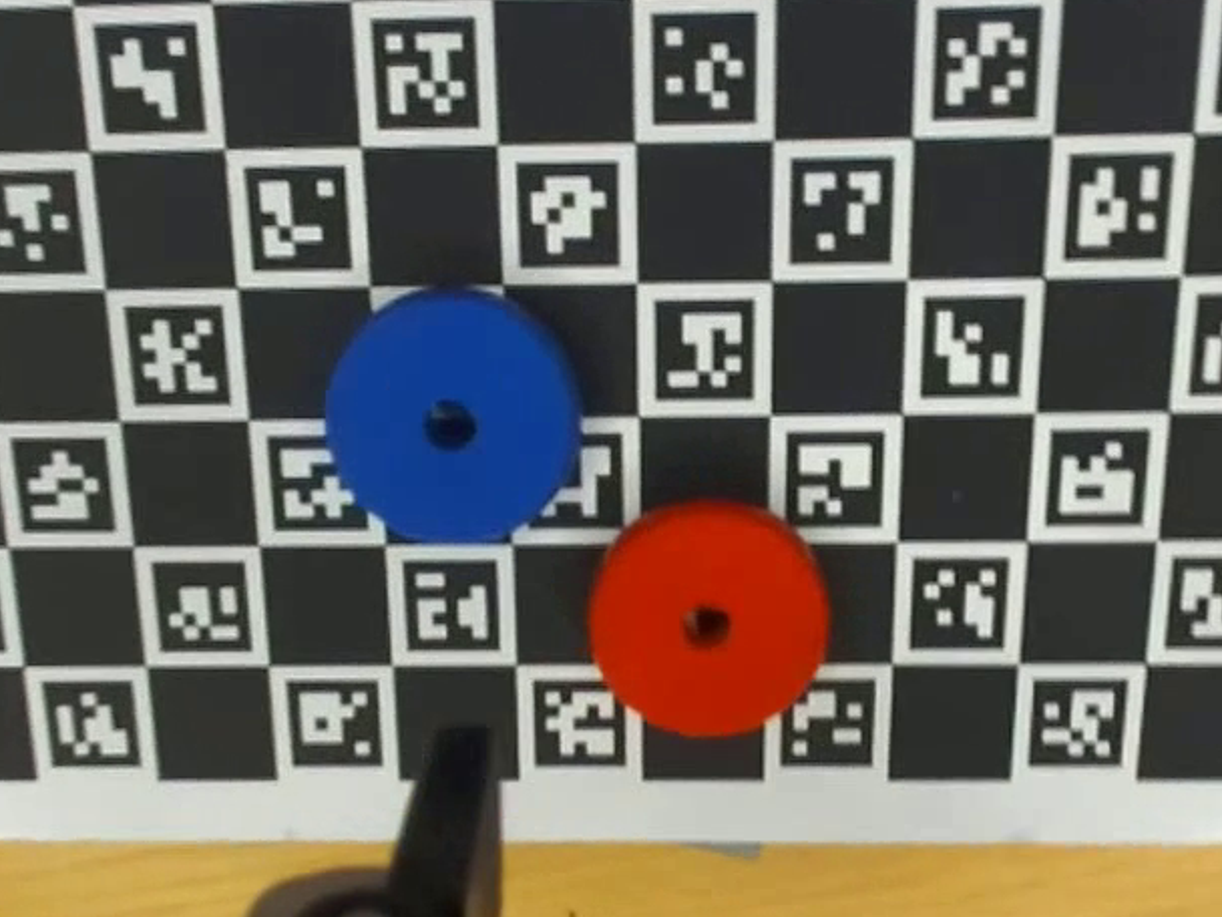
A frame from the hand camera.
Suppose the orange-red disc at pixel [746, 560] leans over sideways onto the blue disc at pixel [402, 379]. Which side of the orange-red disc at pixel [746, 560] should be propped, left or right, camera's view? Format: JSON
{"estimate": "left"}
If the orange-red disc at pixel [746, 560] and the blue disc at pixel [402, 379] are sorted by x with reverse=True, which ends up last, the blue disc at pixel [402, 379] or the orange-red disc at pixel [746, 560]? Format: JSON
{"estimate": "the blue disc"}
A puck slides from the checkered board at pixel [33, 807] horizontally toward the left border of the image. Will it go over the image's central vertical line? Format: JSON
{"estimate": "no"}
